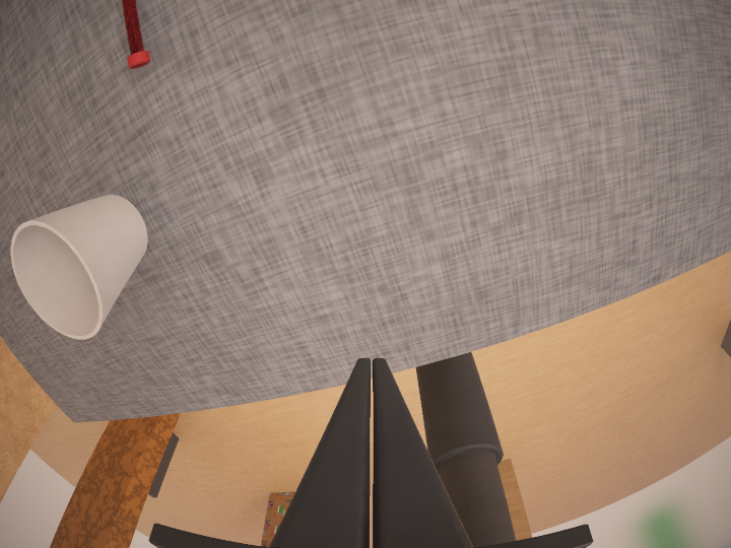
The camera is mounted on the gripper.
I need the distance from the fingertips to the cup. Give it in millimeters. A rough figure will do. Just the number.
253
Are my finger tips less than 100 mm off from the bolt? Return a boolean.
False
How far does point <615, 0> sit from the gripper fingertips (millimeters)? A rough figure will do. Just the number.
281
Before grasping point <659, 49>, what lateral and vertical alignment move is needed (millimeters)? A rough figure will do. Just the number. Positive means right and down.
[215, -150]
